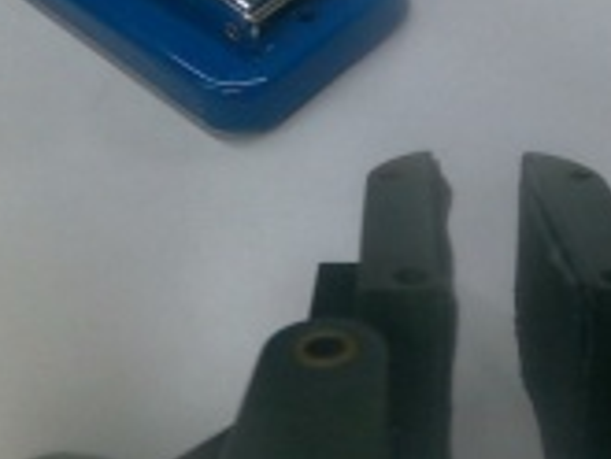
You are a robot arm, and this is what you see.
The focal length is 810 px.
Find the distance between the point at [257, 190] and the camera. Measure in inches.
I'd say 5.5 in.
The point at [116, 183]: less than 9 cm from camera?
No
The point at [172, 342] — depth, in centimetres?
Maybe 12.8 cm.
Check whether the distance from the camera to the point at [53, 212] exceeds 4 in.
Yes
